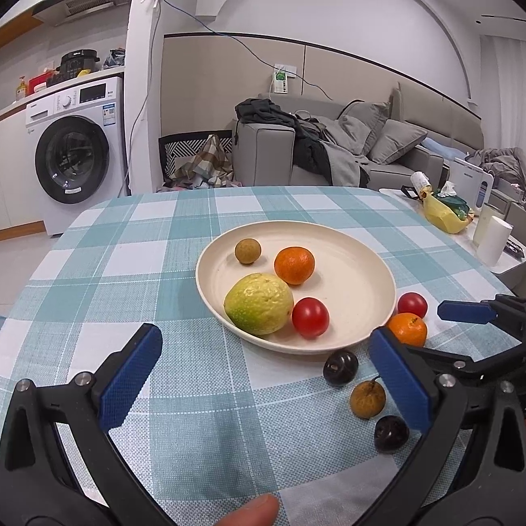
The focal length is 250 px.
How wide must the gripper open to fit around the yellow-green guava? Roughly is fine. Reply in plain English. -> I'd say 5 centimeters.
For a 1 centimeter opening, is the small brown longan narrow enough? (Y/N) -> N
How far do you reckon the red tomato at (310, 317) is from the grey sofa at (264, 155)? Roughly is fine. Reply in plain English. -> About 100 centimeters apart.
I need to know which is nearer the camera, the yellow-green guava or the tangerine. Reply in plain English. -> The yellow-green guava sits closer.
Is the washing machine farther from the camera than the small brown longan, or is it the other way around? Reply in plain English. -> That would be the washing machine.
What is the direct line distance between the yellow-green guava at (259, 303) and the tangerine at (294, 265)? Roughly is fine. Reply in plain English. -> Just about 7 centimeters.
